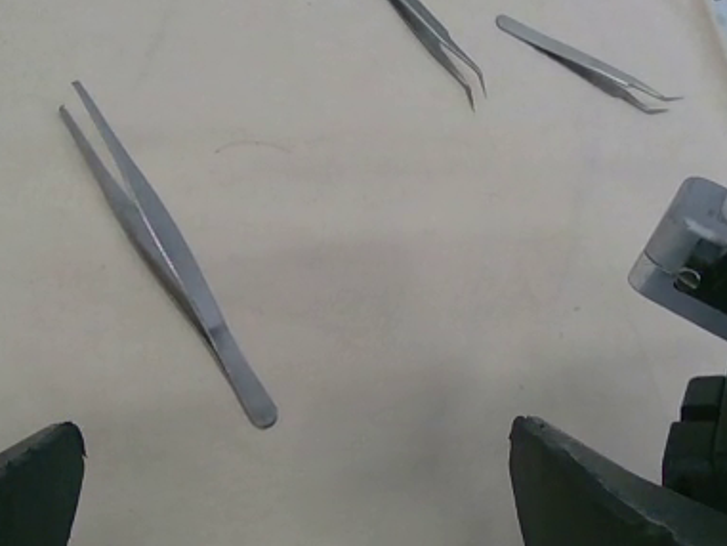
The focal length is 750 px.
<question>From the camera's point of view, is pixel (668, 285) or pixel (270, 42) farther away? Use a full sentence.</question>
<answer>Ranking pixel (270, 42) and pixel (668, 285) by depth, the farther comes out as pixel (270, 42).</answer>
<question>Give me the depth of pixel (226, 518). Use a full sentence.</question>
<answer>The depth of pixel (226, 518) is 23.5 centimeters.</answer>
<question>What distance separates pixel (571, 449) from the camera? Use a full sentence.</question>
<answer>In this image, the depth of pixel (571, 449) is roughly 12.2 centimeters.</answer>
